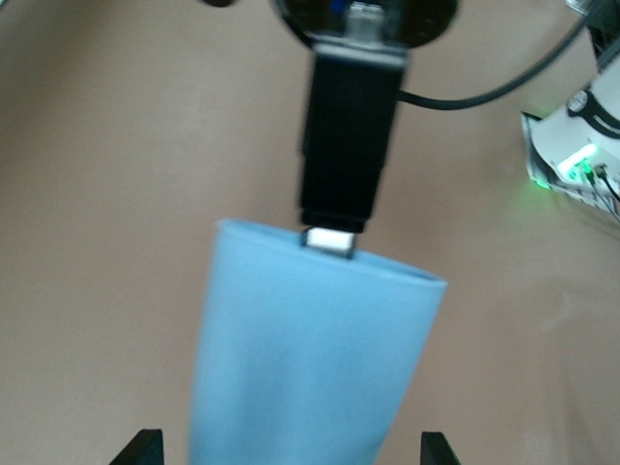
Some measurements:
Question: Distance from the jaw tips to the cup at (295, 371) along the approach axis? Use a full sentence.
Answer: In the pointing direction, the distance still to close between the jaws and the cup at (295, 371) is 0.020 metres.

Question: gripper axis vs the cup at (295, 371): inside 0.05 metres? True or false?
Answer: True.

